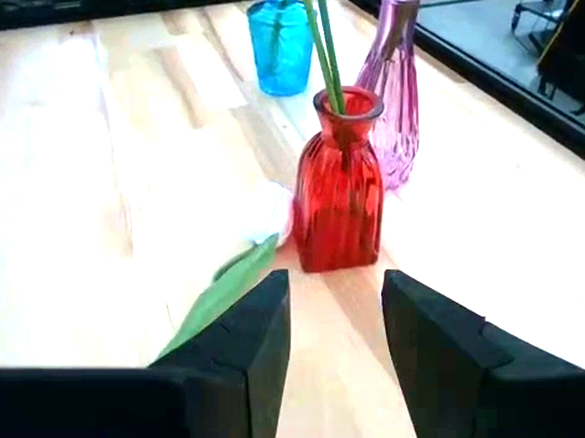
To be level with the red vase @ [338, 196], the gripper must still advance 12.7 centimeters.
